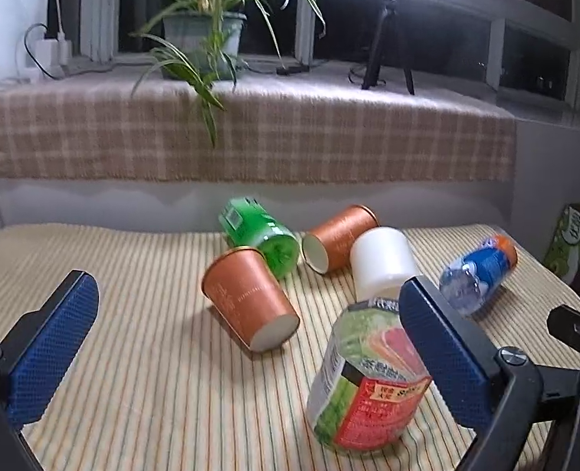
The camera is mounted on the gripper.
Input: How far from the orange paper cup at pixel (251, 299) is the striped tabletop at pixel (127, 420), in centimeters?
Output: roughly 15 cm
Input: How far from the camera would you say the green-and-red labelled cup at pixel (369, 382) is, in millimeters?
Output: roughly 200 mm
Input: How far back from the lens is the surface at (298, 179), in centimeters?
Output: roughly 54 cm
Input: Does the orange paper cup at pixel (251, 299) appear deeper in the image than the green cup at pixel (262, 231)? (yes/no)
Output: no
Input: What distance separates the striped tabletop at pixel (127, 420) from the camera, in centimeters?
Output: roughly 24 cm
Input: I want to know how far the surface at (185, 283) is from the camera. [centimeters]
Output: roughly 41 cm
